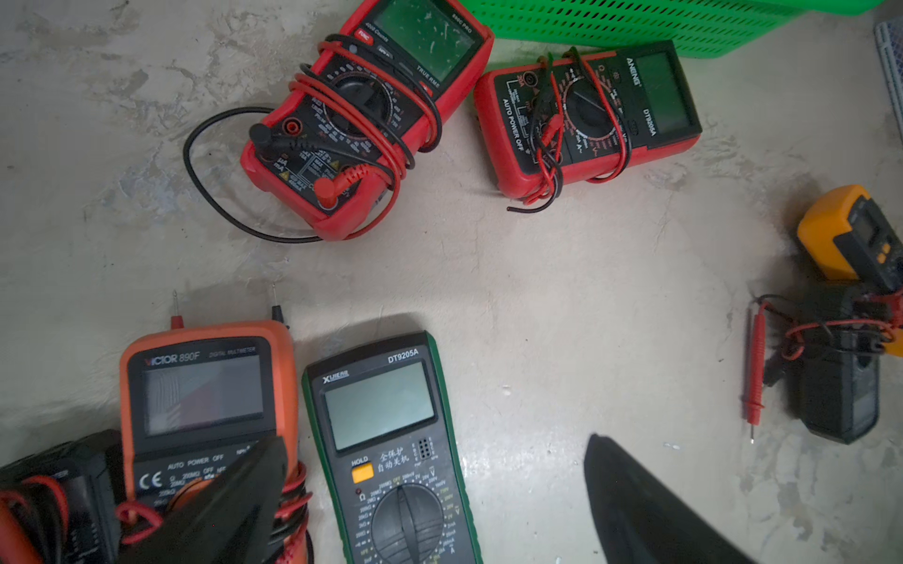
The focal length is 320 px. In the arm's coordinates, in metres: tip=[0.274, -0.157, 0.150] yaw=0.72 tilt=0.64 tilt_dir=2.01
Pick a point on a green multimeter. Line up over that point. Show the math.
Green multimeter: at (374, 392)
Spot straight below the gripper: (401, 385)
Offset right in the image: about -0.017 m
Offset up in the image: about -0.004 m
Image right, in the arm's axes = (cos(yaw), sin(yaw)) = (cos(0.72), sin(0.72)) = (0.752, 0.659)
Image up, in the arm's axes = (-sin(yaw), cos(yaw)) = (-0.659, 0.752)
Move = offset right * image right + offset up * image up = -0.017 * (0.752, 0.659) + (-0.004) * (-0.659, 0.752) = (-0.010, -0.014) m
New position = tip + move = (0.274, -0.157) + (-0.010, -0.014) = (0.264, -0.171) m
Distance to move = sqrt((-0.010)^2 + (-0.014)^2) = 0.017 m
Lined up already (within 0.02 m)? 0.017 < 0.02, so yes
